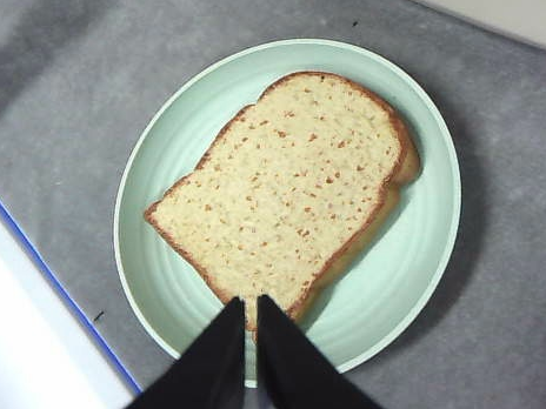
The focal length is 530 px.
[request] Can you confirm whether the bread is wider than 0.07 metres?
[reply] Yes.
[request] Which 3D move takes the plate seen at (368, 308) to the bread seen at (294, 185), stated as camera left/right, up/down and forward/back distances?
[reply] Left: 0.037 metres / up: 0.064 metres / forward: 0.018 metres.
